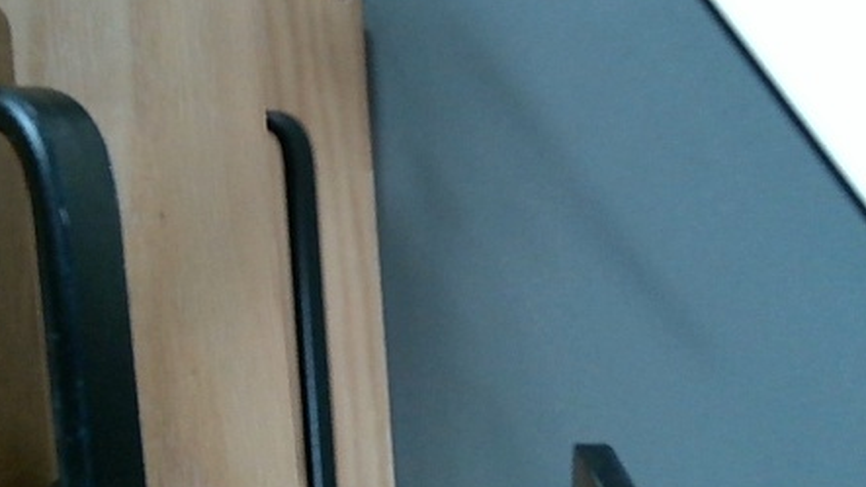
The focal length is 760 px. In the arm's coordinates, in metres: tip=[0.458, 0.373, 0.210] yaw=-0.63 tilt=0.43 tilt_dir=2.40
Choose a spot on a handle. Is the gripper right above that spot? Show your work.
Handle: pixel (296, 147)
Spot straight below the gripper: (567, 272)
Offset right in the image ~ -0.073 m
Offset up in the image ~ 0.062 m
Image right, in the arm's axes = (cos(yaw), sin(yaw)) = (cos(-0.63), sin(-0.63)) = (0.808, -0.589)
Image up, in the arm's axes = (-sin(yaw), cos(yaw)) = (0.589, 0.808)
Move = offset right * image right + offset up * image up = -0.073 * (0.808, -0.589) + 0.062 * (0.589, 0.808) = (-0.022, 0.093) m
Target = tip + move = (0.458, 0.373) + (-0.022, 0.093) = (0.436, 0.466) m
Length of the move = sqrt((-0.022)**2 + 0.093**2) = 0.096 m
Lined up (within 0.02 m)? 0.096 >= 0.02, so no
